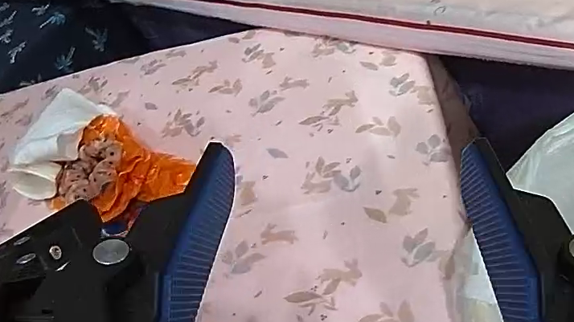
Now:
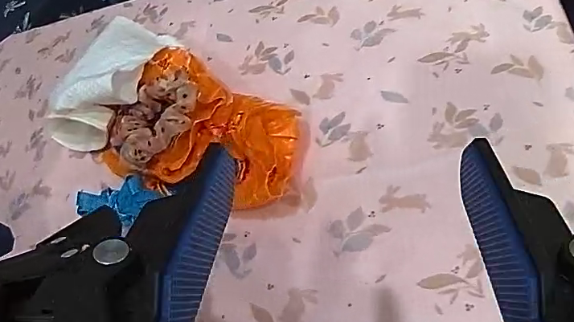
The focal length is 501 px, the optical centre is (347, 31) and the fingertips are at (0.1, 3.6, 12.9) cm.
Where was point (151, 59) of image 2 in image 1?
[89, 124]
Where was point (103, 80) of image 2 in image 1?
[50, 142]
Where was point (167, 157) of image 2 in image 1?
[100, 202]
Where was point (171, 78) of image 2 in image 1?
[102, 140]
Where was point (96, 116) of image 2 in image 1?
[47, 170]
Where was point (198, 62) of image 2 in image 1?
[126, 127]
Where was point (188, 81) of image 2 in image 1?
[116, 142]
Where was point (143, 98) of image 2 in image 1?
[82, 156]
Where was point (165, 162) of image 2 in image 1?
[98, 205]
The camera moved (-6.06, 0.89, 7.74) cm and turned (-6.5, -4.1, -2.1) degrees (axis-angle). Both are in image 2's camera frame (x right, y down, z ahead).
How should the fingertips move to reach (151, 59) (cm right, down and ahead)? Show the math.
In image 1: (89, 124)
Lens distortion: too large to triangulate
Depth ≈ 33.4 cm
Right of the camera ≈ -13.8 cm
Down from the camera ≈ 2.0 cm
Offset = (right, down, depth) − fingertips = (-13.8, 2.0, 33.4) − (0.1, 3.6, 12.9) = (-13.9, -1.6, 20.5) cm
Would closing now pinch that exact spot? no
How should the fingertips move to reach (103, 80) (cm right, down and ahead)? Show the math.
In image 1: (50, 142)
Lens distortion: too large to triangulate
Depth ≈ 29.6 cm
Right of the camera ≈ -15.8 cm
Down from the camera ≈ 3.2 cm
Offset = (right, down, depth) − fingertips = (-15.8, 3.2, 29.6) − (0.1, 3.6, 12.9) = (-15.9, -0.4, 16.7) cm
Would closing now pinch that exact spot? no
